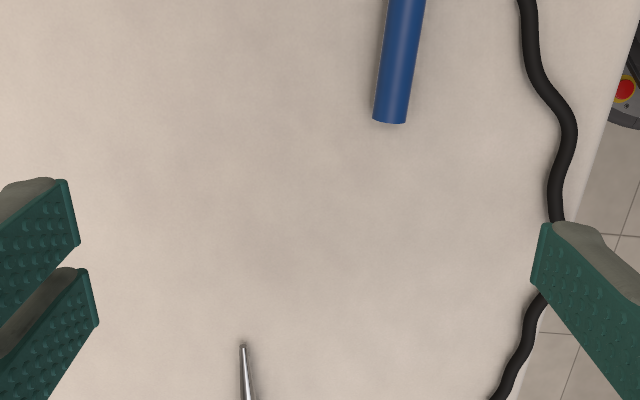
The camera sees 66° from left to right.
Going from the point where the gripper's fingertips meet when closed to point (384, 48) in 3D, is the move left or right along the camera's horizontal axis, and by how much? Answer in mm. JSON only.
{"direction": "right", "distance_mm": 41}

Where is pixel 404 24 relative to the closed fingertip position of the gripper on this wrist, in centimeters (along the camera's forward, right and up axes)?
(15.1, 5.1, 11.5)

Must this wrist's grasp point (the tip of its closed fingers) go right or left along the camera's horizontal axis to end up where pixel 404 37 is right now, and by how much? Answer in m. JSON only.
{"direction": "right", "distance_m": 0.052}

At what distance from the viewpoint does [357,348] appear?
39.4 cm

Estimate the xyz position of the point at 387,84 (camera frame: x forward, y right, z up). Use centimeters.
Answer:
(29.7, 4.1, 7.0)

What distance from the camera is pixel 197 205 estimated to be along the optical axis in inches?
13.61

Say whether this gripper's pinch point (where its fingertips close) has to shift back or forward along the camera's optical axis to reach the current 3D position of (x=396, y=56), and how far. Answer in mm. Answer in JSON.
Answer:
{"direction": "forward", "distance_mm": 158}

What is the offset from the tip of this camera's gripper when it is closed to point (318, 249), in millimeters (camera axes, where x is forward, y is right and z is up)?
(229, 1, -22)

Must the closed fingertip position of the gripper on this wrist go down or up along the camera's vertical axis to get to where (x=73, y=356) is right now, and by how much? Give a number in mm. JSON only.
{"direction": "down", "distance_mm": 26}

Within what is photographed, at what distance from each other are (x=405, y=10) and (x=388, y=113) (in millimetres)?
60

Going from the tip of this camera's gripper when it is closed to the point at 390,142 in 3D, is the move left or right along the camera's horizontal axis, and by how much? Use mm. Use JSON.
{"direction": "right", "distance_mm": 50}

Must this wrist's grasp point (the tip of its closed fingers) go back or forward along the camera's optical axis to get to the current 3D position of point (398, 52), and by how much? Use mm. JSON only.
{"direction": "forward", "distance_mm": 157}

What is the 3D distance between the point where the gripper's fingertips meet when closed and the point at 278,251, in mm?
232

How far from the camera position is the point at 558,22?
1.004 feet

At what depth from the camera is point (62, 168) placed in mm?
334

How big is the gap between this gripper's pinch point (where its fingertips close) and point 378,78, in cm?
19.6

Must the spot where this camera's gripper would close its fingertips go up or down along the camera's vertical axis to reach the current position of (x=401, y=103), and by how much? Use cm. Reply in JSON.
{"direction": "up", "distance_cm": 7.4}

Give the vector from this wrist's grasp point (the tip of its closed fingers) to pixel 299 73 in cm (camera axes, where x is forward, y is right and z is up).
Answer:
(18.2, -1.1, 9.5)
